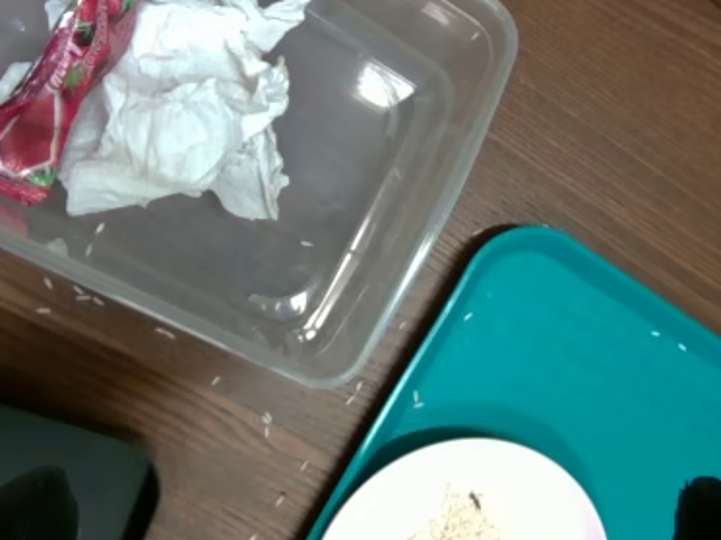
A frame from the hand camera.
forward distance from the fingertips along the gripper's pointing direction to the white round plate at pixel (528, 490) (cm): 21.6
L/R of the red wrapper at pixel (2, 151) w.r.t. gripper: left
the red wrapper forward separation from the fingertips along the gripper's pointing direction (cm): 21.7
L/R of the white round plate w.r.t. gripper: right
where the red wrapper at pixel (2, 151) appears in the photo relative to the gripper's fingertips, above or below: above
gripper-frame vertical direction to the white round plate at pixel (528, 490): down
